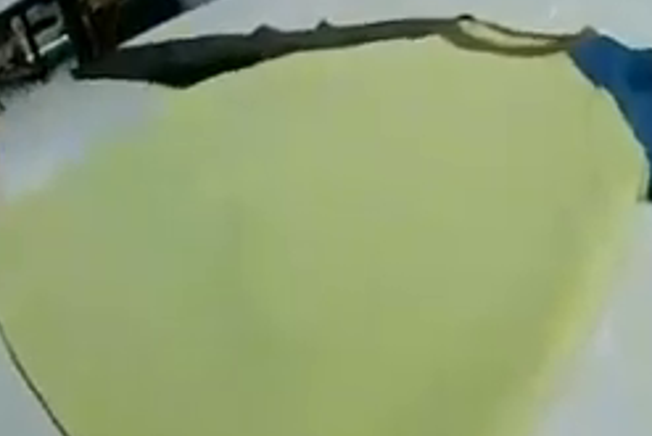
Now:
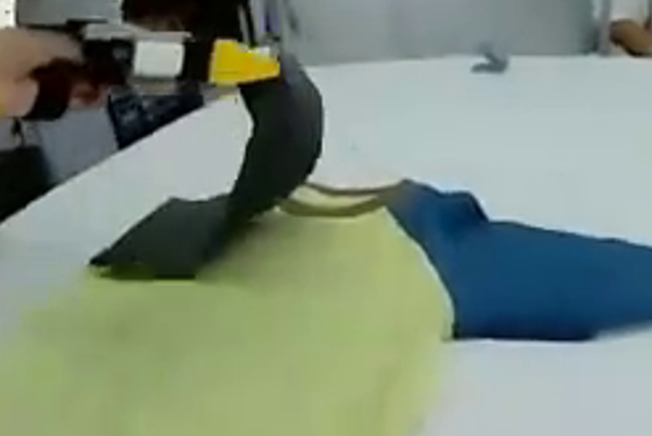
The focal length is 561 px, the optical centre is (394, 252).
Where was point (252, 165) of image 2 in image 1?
moved
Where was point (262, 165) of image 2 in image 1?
moved
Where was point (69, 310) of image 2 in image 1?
[192, 121]
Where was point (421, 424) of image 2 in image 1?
[606, 290]
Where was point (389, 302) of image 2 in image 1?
[572, 148]
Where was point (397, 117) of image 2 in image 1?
out of view
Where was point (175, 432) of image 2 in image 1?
[301, 258]
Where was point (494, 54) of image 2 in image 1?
out of view
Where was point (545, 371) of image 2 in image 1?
out of view
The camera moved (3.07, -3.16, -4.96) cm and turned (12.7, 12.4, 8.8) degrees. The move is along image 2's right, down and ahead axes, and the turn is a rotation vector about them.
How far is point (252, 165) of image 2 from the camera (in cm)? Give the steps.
Same point in image 1: it moved, so can't triangulate
Estimated depth ~ 39.2 cm
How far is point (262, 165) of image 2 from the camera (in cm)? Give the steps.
Same point in image 1: it moved, so can't triangulate
Estimated depth ~ 39.0 cm
